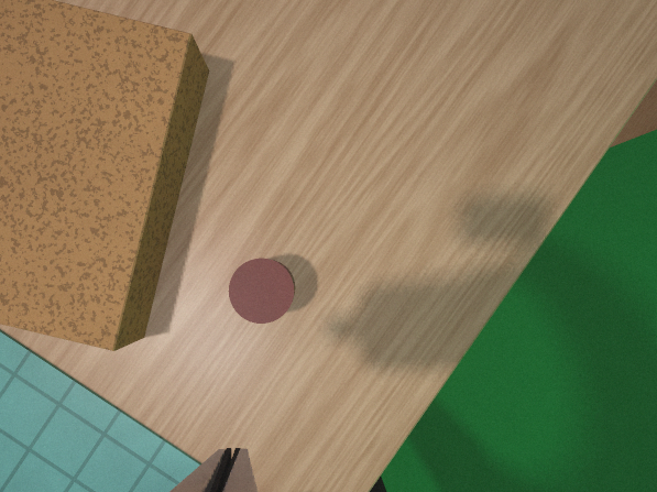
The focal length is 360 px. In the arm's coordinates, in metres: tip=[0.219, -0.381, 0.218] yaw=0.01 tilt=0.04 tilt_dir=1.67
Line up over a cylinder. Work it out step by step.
Cylinder: at (261, 291)
Going straight down, the gripper lands at: (272, 348)
Gap right in the picture ≈ -0.003 m
Gap up in the picture ≈ 0.041 m
Picture right, in the arm's axes = (cos(yaw), sin(yaw)) = (cos(0.01), sin(0.01)) = (1.000, 0.010)
Picture up, in the arm's axes = (-sin(yaw), cos(yaw)) = (-0.010, 1.000)
Move = gap right × picture right + gap up × picture up = -0.003 × (1.000, 0.010) + 0.041 × (-0.010, 1.000) = (-0.003, 0.041) m
Target = tip + move = (0.219, -0.381) + (-0.003, 0.041) = (0.216, -0.340) m
Distance to move = √((-0.003)² + 0.041²) = 0.041 m
Lined up already (within 0.02 m)? 0.041 ≥ 0.02, so no
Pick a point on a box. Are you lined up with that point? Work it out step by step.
Box: at (66, 164)
Going straight down, the gripper lands at: (272, 348)
Gap right in the picture ≈ -0.109 m
Gap up in the picture ≈ 0.115 m
Picture right, in the arm's axes = (cos(yaw), sin(yaw)) = (cos(0.01), sin(0.01)) = (1.000, 0.010)
Picture up, in the arm's axes = (-sin(yaw), cos(yaw)) = (-0.010, 1.000)
Move = gap right × picture right + gap up × picture up = -0.109 × (1.000, 0.010) + 0.115 × (-0.010, 1.000) = (-0.110, 0.114) m
Target = tip + move = (0.219, -0.381) + (-0.110, 0.114) = (0.109, -0.267) m
Distance to move = √((-0.110)² + 0.114²) = 0.158 m
Lined up (within 0.02 m)? 0.158 ≥ 0.02, so no
